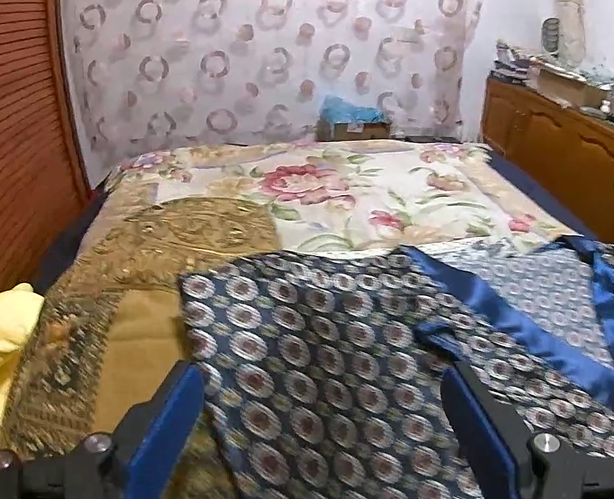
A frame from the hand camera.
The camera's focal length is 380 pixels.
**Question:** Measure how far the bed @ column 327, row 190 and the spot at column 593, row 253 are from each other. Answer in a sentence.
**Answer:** The estimated distance from the spot at column 593, row 253 to the bed @ column 327, row 190 is 79.4 cm.

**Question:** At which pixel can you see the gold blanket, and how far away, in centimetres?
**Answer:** column 132, row 349, 16.8 cm

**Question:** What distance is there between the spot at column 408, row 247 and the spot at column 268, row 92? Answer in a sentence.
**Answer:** The actual distance between the spot at column 408, row 247 and the spot at column 268, row 92 is close to 173.2 cm.

